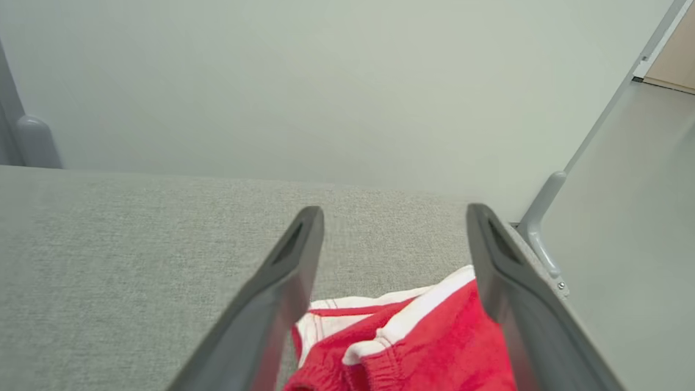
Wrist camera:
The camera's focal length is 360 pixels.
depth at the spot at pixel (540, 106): 64.6 cm
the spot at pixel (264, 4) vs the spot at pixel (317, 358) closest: the spot at pixel (317, 358)
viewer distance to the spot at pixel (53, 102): 53.6 cm
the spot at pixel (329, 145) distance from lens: 63.9 cm
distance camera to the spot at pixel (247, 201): 31.1 cm
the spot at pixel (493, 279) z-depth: 8.2 cm
